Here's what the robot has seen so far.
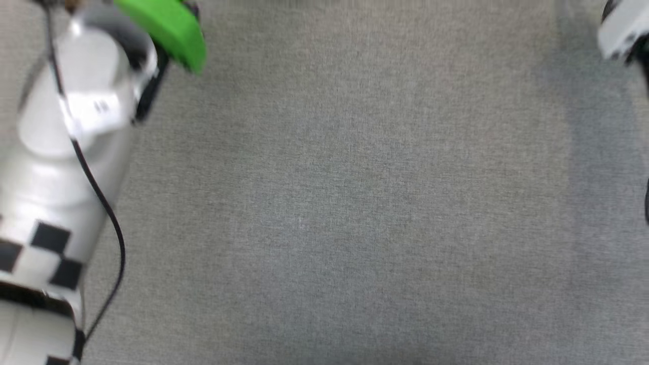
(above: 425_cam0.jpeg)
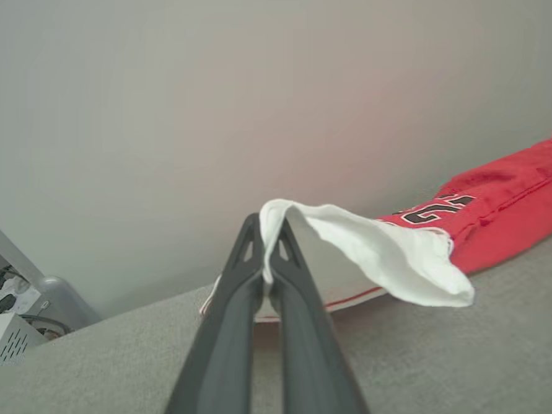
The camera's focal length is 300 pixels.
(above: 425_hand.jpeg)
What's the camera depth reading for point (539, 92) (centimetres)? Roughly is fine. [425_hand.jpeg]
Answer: Roughly 48 centimeters.
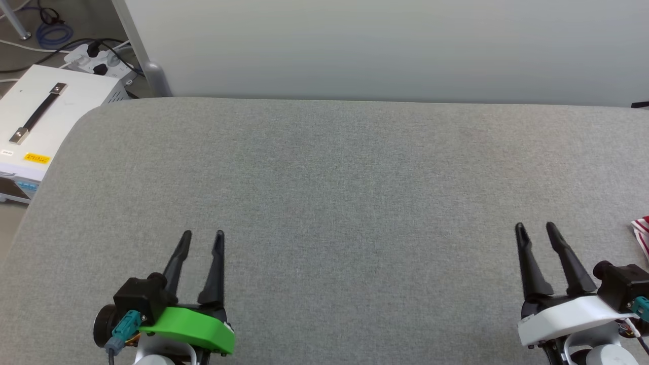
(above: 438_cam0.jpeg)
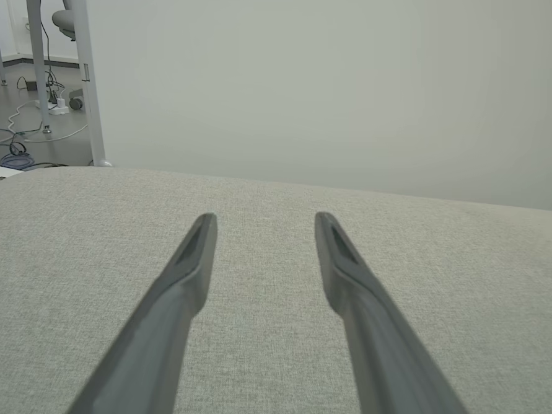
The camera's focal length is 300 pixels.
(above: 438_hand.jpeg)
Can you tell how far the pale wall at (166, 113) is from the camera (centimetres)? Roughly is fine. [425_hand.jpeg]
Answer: Roughly 35 centimeters.
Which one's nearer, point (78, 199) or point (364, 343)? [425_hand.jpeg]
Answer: Point (364, 343).
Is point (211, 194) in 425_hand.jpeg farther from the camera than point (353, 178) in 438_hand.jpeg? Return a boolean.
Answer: False
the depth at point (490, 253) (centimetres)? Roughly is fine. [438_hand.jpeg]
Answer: Roughly 37 centimeters.
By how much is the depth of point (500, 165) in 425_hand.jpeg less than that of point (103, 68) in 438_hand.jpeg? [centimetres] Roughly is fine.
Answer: 28 centimeters.
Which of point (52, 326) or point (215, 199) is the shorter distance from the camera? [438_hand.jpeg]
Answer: Point (52, 326).
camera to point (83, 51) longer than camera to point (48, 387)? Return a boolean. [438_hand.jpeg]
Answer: True
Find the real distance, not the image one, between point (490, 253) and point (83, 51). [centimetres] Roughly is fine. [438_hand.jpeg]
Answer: Roughly 75 centimeters.
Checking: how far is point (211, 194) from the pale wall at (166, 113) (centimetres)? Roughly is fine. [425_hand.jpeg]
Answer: Roughly 13 centimeters.
